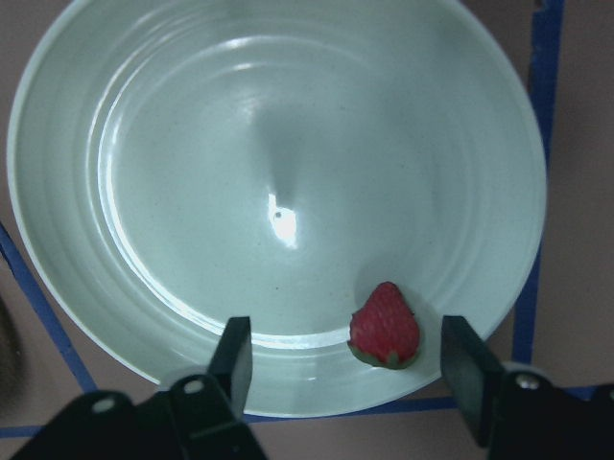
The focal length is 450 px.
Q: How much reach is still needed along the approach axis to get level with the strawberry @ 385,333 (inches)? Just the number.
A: 1.1
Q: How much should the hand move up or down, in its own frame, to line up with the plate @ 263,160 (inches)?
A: up: 2.4
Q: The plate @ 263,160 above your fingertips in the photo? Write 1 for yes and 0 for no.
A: 1
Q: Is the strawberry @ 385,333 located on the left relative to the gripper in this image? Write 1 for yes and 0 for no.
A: 0
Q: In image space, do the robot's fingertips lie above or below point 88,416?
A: above
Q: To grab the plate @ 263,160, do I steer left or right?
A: left
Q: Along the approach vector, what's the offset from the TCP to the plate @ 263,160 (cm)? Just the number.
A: 2.7
